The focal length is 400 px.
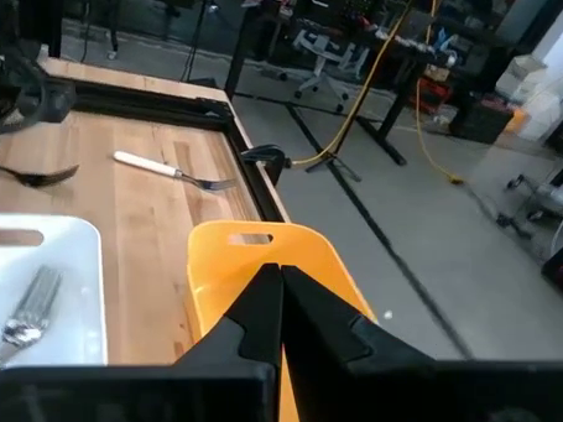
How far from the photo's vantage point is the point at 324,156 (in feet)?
9.292

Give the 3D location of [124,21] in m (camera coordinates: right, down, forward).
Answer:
(-1.351, -1.625, 3.322)

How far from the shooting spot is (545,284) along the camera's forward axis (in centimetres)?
253.1

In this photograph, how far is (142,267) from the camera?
39.7 centimetres

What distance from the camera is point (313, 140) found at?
301.5 centimetres

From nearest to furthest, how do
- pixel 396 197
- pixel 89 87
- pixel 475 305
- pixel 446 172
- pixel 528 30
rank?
1. pixel 89 87
2. pixel 475 305
3. pixel 396 197
4. pixel 446 172
5. pixel 528 30

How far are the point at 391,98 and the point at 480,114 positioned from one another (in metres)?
0.943

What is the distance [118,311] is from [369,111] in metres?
3.573

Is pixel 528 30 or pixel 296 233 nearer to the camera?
pixel 296 233

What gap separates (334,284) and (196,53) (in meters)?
3.520

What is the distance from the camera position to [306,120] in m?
3.279

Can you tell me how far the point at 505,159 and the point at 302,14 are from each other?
121.54 inches

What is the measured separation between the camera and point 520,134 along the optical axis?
5.152 m

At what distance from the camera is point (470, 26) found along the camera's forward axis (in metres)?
4.736

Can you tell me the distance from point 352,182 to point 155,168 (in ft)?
7.454

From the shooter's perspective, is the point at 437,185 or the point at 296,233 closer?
the point at 296,233

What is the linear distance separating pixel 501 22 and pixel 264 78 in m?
3.089

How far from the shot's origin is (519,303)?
2.271 metres

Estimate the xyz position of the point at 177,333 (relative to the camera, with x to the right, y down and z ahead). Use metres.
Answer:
(-0.094, 0.110, 0.354)

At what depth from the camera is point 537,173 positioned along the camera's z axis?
4.172 metres

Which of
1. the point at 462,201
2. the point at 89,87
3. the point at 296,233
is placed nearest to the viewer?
the point at 296,233

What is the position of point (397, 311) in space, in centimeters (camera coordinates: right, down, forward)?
(51.9, 45.3, 186.2)

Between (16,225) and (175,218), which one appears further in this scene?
(175,218)
